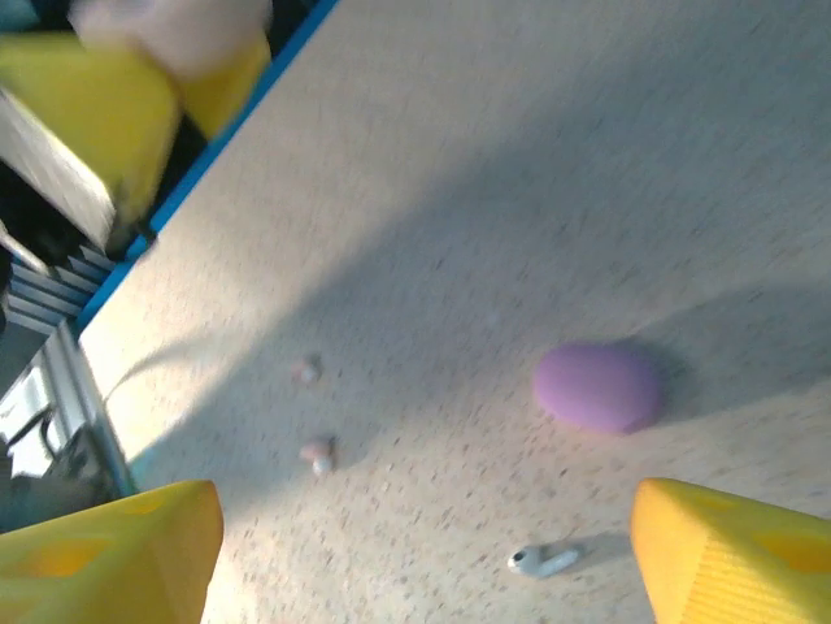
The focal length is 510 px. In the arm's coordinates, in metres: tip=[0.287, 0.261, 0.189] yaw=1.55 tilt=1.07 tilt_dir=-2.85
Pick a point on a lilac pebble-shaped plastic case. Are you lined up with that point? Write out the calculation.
Lilac pebble-shaped plastic case: at (597, 385)
Spot straight below the gripper: (618, 568)
Error right in the image ≈ 0.010 m (measured parallel to the ground, though from here the point appears left of the landing spot)
Error up in the image ≈ 0.075 m
Image right, in the arm's axes = (cos(yaw), sin(yaw)) = (cos(1.55), sin(1.55)) = (0.021, 1.000)
Image up, in the arm's axes = (-sin(yaw), cos(yaw)) = (-1.000, 0.021)
Move = error right × image right + error up × image up = 0.010 × (0.021, 1.000) + 0.075 × (-1.000, 0.021) = (-0.075, 0.012) m
New position = tip + move = (0.287, 0.261) + (-0.075, 0.012) = (0.212, 0.273) m
Distance to move = √((-0.075)² + 0.012²) = 0.076 m
Lined up (within 0.02 m)? 0.076 ≥ 0.02, so no
